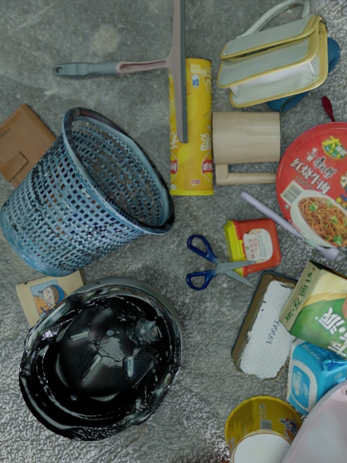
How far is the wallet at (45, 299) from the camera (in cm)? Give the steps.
Opposite edges: (21, 305), (83, 282)
Real size across the line of sight ≈ 11.3 cm
Apparent size = √((83 - 21)² + (305 - 282)²) = 66 px
Focal length ≈ 610 px
Distance = focal length · real size / apparent size = 610 · 11.3 / 66 = 104.4 cm
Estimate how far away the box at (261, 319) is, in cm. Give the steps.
Opposite edges: (285, 276), (252, 375)
Real size across the line of sight ≈ 17.3 cm
Apparent size = √((285 - 252)² + (375 - 276)²) = 104 px
Distance = focal length · real size / apparent size = 610 · 17.3 / 104 = 101.5 cm
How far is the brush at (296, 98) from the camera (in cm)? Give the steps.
Opposite edges: (338, 43), (274, 111)
Real size across the line of sight ≈ 14.6 cm
Apparent size = √((338 - 274)² + (111 - 43)²) = 93 px
Distance = focal length · real size / apparent size = 610 · 14.6 / 93 = 95.8 cm
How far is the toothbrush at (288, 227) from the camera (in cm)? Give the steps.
Opposite edges: (241, 197), (336, 256)
Real size across the line of sight ≈ 18.6 cm
Apparent size = √((336 - 241)² + (256 - 197)²) = 112 px
Distance = focal length · real size / apparent size = 610 · 18.6 / 112 = 101.3 cm
